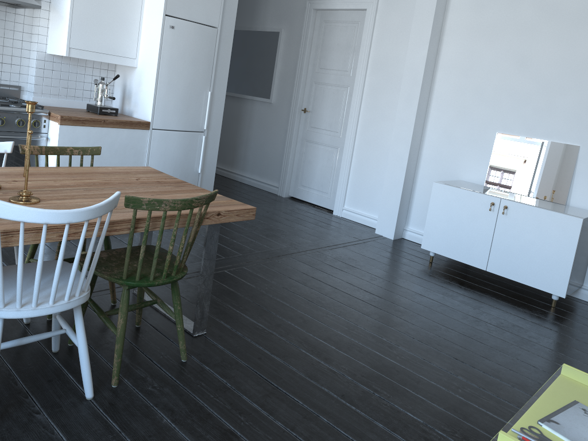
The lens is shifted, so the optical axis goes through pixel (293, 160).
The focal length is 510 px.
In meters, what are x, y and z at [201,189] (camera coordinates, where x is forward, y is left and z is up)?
(2.81, 0.52, -0.16)

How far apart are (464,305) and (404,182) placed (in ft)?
5.50

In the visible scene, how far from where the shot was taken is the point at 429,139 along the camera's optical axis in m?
5.11

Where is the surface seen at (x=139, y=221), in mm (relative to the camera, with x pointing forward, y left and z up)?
(2063, 631, -249)

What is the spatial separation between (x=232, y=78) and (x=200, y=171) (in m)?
2.54

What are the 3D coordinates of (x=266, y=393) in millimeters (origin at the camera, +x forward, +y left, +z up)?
(2233, 120, -1028)

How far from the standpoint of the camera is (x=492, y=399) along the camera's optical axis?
8.02ft

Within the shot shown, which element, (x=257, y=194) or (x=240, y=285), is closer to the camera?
(x=240, y=285)

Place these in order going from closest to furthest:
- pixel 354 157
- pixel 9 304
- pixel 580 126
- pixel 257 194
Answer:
pixel 9 304
pixel 580 126
pixel 354 157
pixel 257 194

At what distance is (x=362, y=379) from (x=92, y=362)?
1.25 meters

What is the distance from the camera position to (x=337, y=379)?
2415mm

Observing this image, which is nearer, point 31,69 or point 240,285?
point 240,285

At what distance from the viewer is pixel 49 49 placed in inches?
171

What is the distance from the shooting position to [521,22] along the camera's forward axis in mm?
4514

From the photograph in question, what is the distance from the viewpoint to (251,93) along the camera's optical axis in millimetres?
6844

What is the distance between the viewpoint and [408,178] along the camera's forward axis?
5.13m

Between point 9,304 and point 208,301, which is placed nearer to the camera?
point 9,304

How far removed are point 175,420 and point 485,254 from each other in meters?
3.00

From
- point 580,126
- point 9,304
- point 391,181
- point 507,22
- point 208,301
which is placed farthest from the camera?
point 391,181

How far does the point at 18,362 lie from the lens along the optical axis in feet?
7.14

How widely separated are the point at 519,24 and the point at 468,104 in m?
0.82

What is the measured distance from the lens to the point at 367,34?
5.58m

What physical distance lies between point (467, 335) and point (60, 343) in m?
2.31
